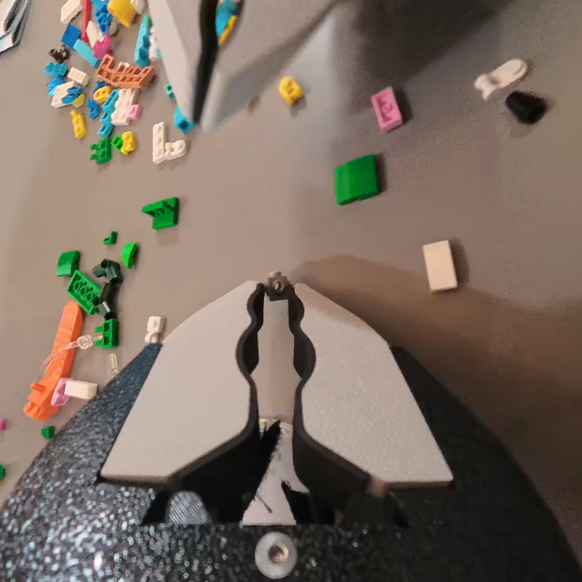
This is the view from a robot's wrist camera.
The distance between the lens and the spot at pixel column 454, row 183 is 132 mm.
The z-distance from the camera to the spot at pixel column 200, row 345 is 92 mm.
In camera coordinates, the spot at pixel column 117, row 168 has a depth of 227 mm.
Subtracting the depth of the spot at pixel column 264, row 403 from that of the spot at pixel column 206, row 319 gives -41 mm.
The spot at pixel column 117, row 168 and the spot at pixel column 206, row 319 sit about 176 mm from each other.
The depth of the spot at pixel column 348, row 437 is 69 mm.
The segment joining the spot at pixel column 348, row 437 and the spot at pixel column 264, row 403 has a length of 81 mm.
